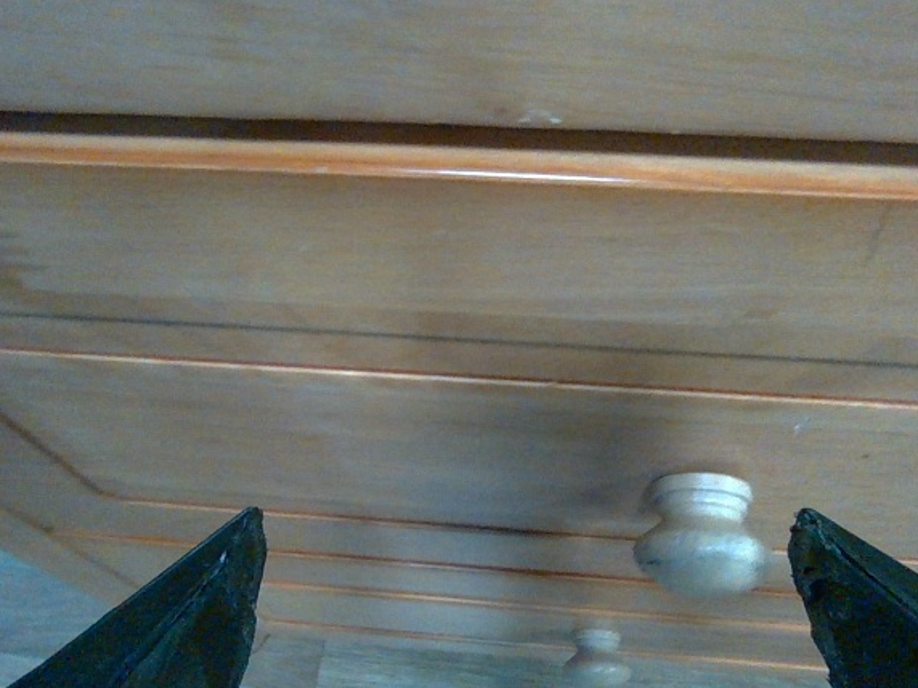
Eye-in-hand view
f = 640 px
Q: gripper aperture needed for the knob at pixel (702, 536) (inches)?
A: 0.7 inches
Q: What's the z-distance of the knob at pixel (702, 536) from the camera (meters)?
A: 0.109 meters
